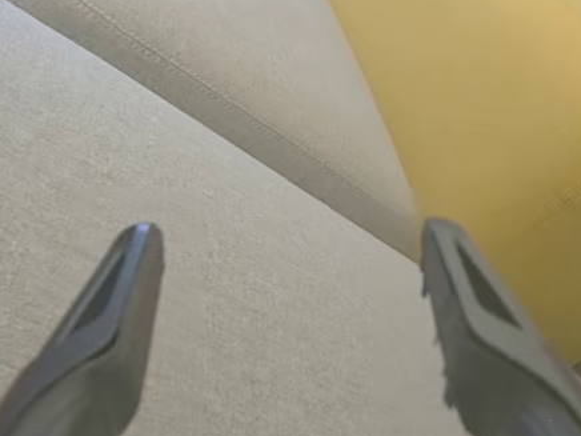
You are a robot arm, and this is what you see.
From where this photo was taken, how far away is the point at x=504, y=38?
Approximately 37.5 in.

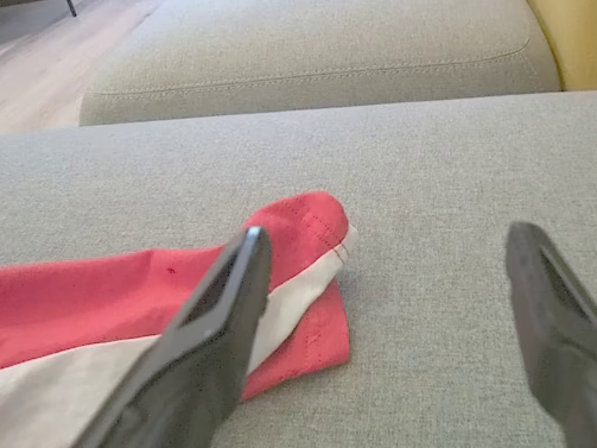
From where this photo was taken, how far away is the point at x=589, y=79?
Approximately 22.2 in.

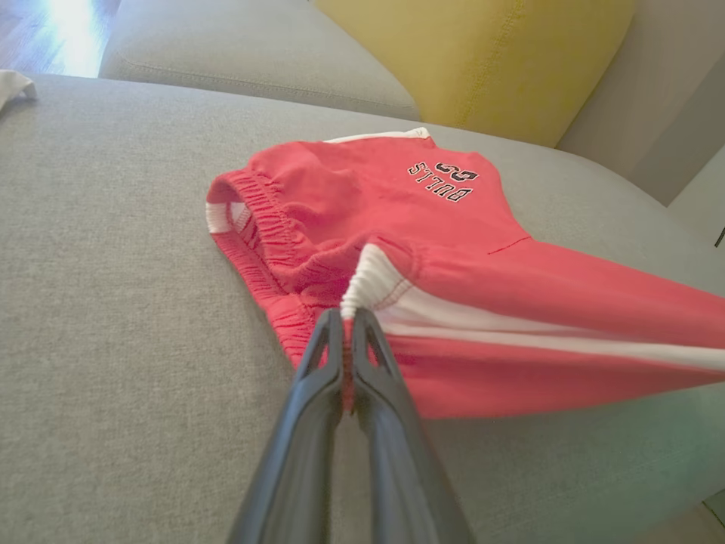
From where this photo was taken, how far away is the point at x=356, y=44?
Approximately 36.9 in.

